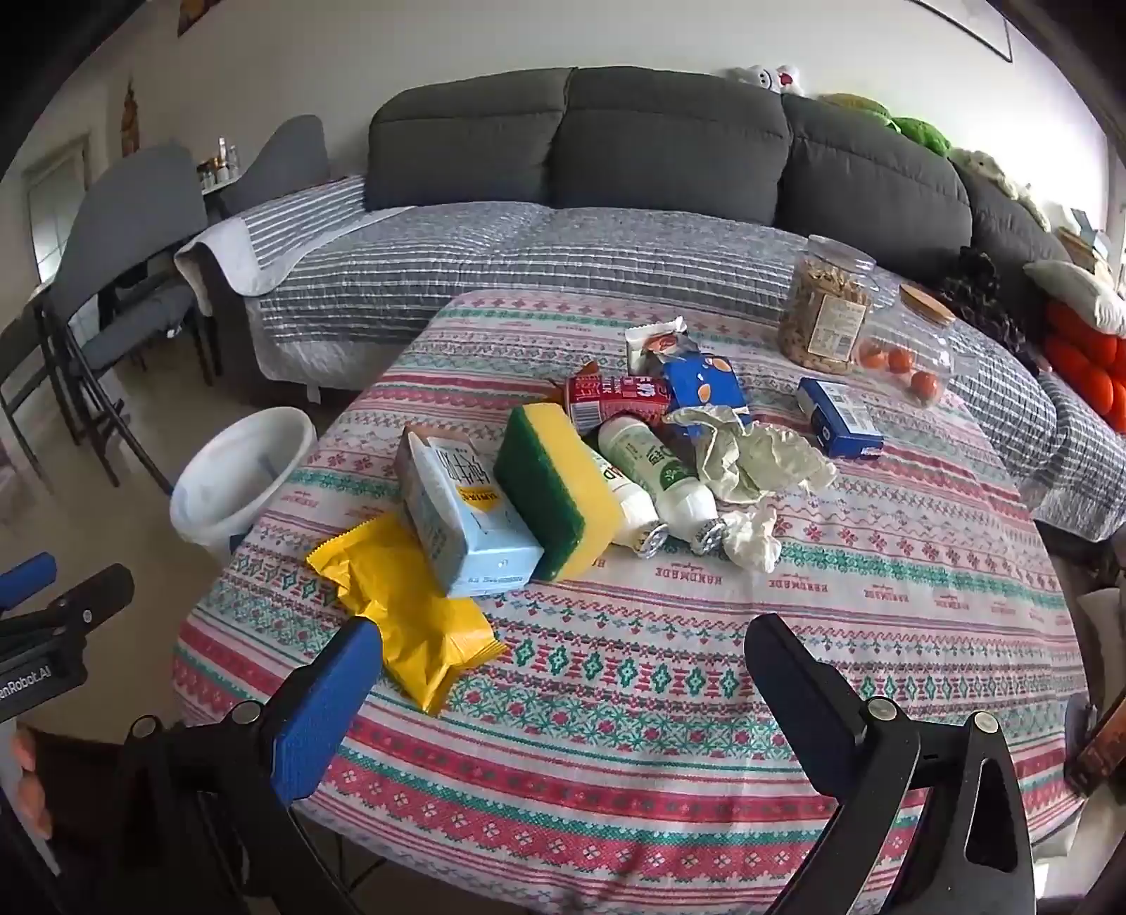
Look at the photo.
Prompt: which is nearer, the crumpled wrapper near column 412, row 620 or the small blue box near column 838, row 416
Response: The crumpled wrapper is nearer.

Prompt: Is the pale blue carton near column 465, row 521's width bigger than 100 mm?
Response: Nope

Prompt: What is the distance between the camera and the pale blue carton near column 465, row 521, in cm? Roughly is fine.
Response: I'd estimate 21 cm.

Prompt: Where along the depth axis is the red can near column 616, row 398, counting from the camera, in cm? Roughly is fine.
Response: It's roughly 29 cm from the lens.

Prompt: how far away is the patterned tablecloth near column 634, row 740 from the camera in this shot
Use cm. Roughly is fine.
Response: It's about 18 cm away.

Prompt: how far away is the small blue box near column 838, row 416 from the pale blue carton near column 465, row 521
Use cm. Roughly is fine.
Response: 32 cm or so.

